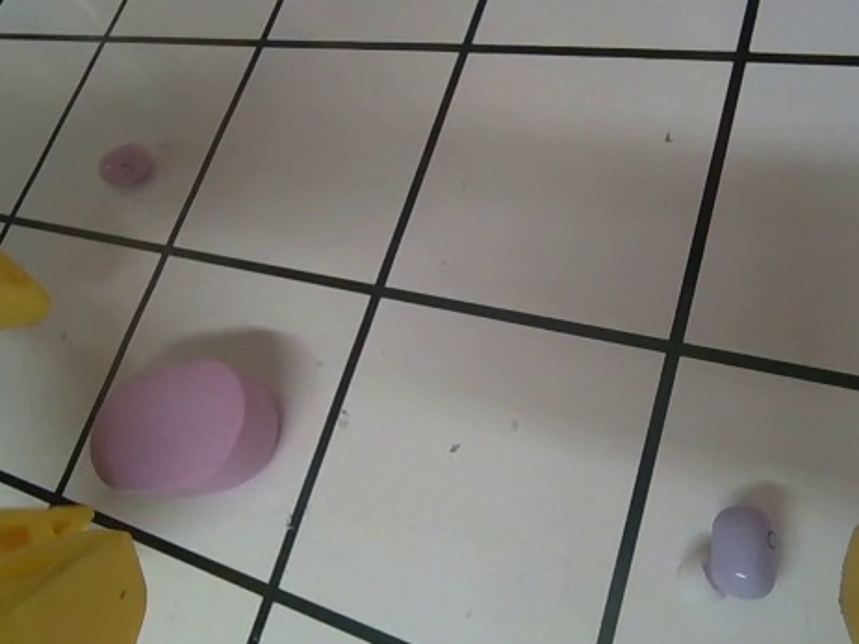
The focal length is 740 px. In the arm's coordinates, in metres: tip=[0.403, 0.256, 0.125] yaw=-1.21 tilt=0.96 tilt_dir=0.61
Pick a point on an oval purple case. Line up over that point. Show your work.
Oval purple case: at (179, 425)
Spot straight below the gripper: (632, 608)
Error right in the picture ≈ -0.135 m
Error up in the picture ≈ 0.056 m
Picture right, in the arm's axes = (cos(yaw), sin(yaw)) = (cos(-1.21), sin(-1.21)) = (0.353, -0.936)
Picture up, in the arm's axes = (-sin(yaw), cos(yaw)) = (0.936, 0.353)
Move = error right × picture right + error up × picture up = -0.135 × (0.353, -0.936) + 0.056 × (0.936, 0.353) = (0.005, 0.146) m
Goal = tip + move = (0.403, 0.256) + (0.005, 0.146) = (0.408, 0.402) m
Distance to move = √(0.005² + 0.146²) = 0.146 m
Lined up to begin with (within 0.02 m)? 0.146 ≥ 0.02, so no
